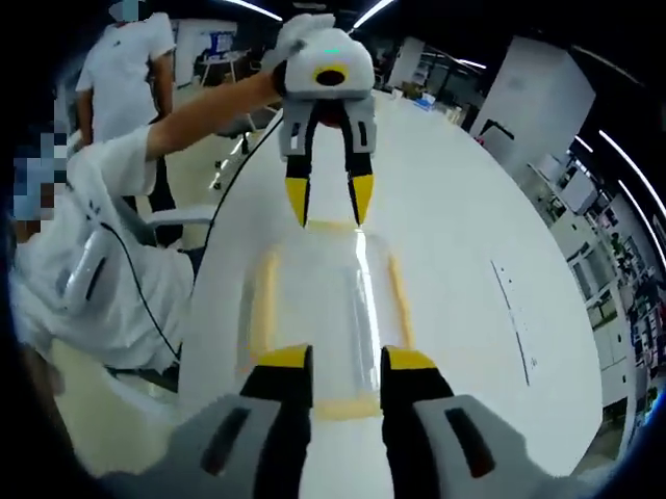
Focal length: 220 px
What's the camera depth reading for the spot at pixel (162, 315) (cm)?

35.2 centimeters from the camera.

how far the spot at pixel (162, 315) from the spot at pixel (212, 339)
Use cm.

About 28.0 centimeters, straight-line.

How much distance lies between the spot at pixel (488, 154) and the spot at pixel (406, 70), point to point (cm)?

I get 526.7 centimeters.

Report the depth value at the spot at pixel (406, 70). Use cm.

Depth: 412.0 centimeters.

